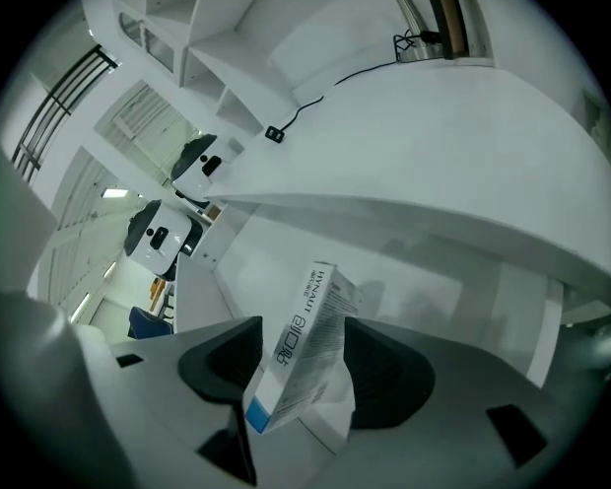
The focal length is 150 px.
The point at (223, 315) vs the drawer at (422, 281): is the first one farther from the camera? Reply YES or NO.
YES.

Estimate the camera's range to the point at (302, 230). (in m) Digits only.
0.264

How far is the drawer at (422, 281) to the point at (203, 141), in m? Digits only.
1.350

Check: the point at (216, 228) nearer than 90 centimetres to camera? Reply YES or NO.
YES.

